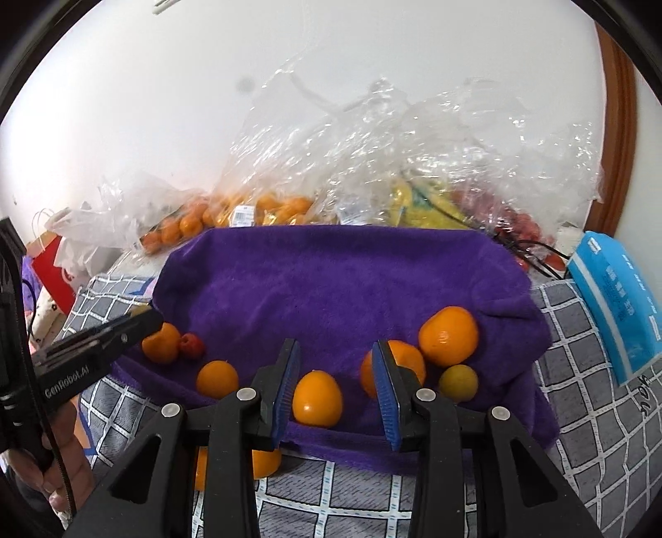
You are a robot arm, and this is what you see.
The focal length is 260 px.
Seen from the camera, pixel 284,426 lies at a depth of 74 mm.
In camera coordinates, pixel 310,449 has a depth of 127 mm.
The vector from pixel 284,426 to pixel 310,449 has a length of 74 mm.
